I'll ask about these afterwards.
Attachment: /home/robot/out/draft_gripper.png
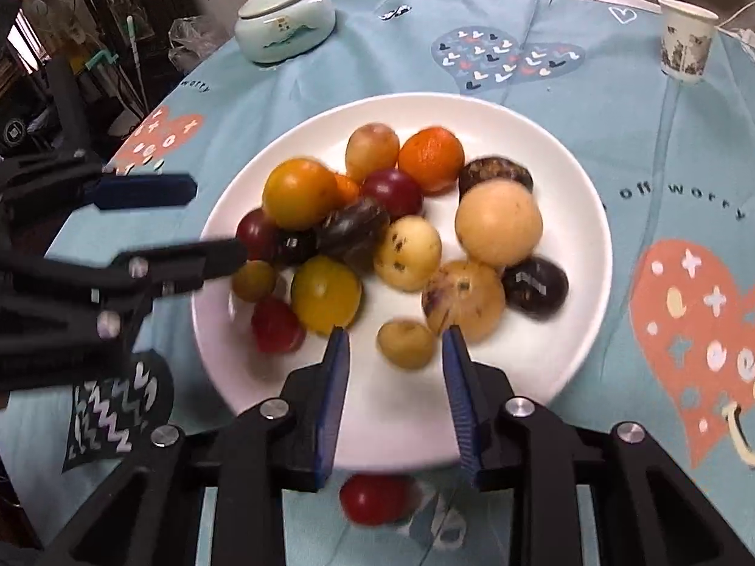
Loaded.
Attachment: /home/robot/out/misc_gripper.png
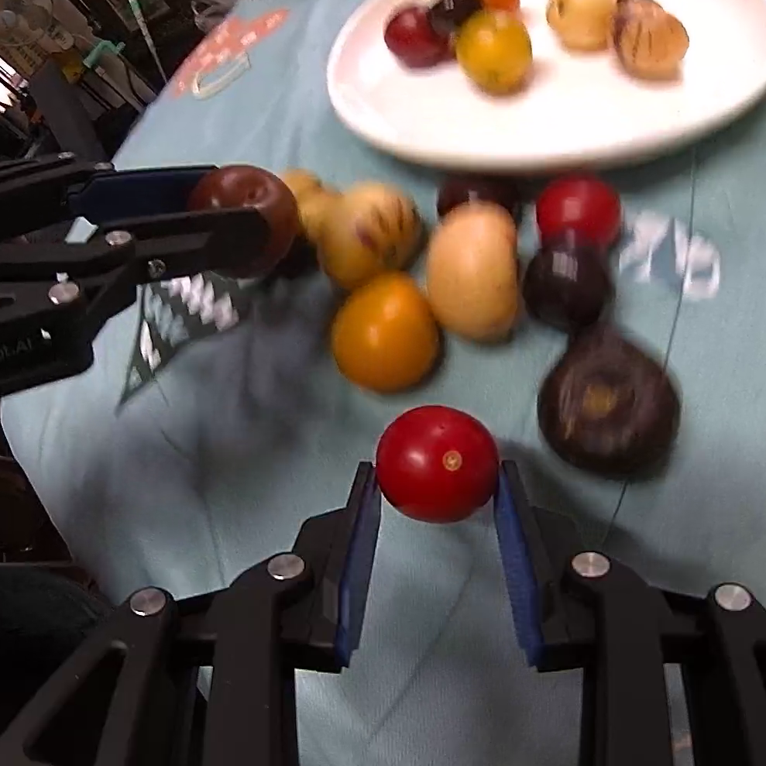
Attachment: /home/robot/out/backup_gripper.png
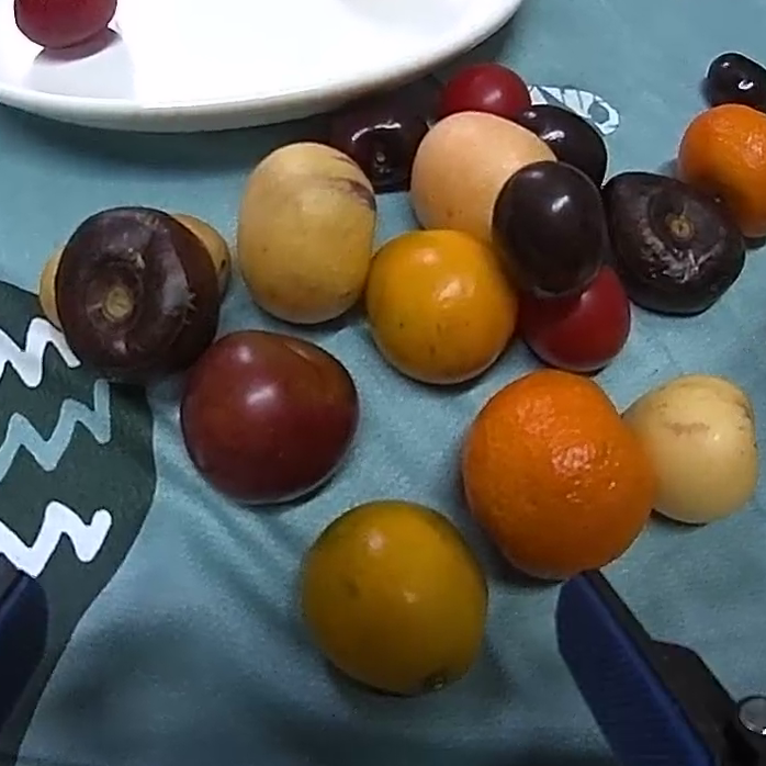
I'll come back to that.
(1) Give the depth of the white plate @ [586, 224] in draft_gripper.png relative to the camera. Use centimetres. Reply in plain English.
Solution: Its depth is about 19.2 cm.
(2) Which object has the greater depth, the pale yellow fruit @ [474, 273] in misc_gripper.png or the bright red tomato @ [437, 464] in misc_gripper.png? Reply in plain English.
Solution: The pale yellow fruit, it's more distant.
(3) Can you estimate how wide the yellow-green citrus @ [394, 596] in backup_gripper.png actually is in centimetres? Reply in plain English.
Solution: My estimate is 3.8 cm.
